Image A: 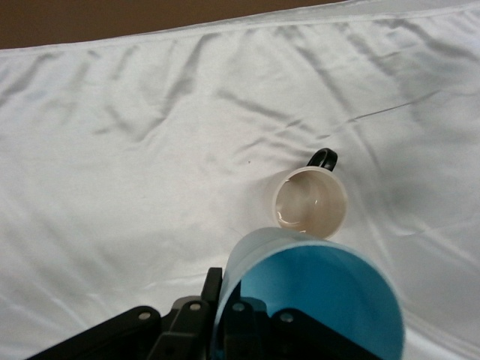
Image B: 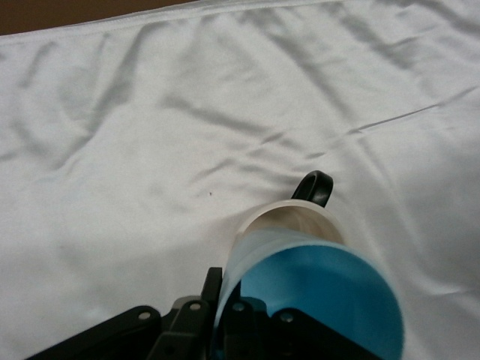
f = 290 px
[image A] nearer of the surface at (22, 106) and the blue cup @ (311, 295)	The blue cup @ (311, 295).
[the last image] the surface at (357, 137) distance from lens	310 millimeters.
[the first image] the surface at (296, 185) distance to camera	425 millimeters.
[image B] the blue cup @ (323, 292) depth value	186 millimeters.
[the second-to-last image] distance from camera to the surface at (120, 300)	414 millimeters.
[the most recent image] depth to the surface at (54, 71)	296 millimeters.
